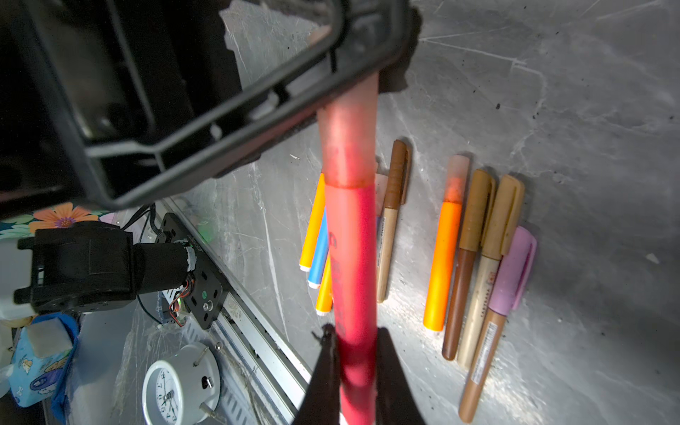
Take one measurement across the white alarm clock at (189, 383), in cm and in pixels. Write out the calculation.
Real size ≈ 9.3 cm
Edge pixels: (143, 383), (220, 383)
Apparent size = 220 - 143 = 77 px
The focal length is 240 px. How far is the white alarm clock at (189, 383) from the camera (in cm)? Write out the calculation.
Distance = focal length * real size / apparent size = 240 * 9.3 / 77 = 29.0 cm
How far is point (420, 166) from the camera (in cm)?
21.2
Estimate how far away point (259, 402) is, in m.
0.27
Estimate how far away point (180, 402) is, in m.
0.26
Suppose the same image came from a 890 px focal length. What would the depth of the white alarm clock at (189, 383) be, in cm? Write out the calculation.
Distance = focal length * real size / apparent size = 890 * 9.3 / 77 = 107.5 cm
